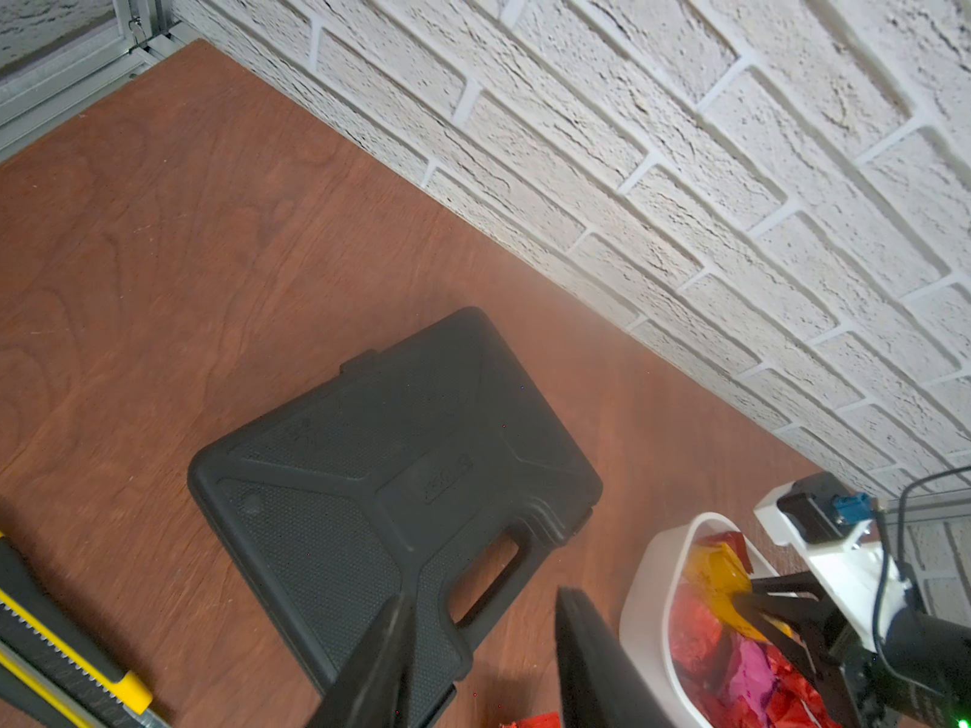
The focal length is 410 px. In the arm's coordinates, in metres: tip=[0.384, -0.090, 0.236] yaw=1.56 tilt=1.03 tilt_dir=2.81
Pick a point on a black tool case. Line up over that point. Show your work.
Black tool case: at (354, 496)
Going straight down, the gripper lands at: (348, 606)
Offset right in the picture ≈ -0.006 m
Offset up in the picture ≈ 0.054 m
Picture right, in the arm's axes = (cos(yaw), sin(yaw)) = (cos(1.56), sin(1.56)) = (0.011, 1.000)
Picture up, in the arm's axes = (-sin(yaw), cos(yaw)) = (-1.000, 0.011)
Move = offset right * picture right + offset up * picture up = -0.006 * (0.011, 1.000) + 0.054 * (-1.000, 0.011) = (-0.054, -0.005) m
Goal = tip + move = (0.384, -0.090) + (-0.054, -0.005) = (0.330, -0.095) m
Length of the move = sqrt((-0.054)^2 + (-0.005)^2) = 0.054 m
Lined up already (within 0.02 m)? 0.054 >= 0.02, so no
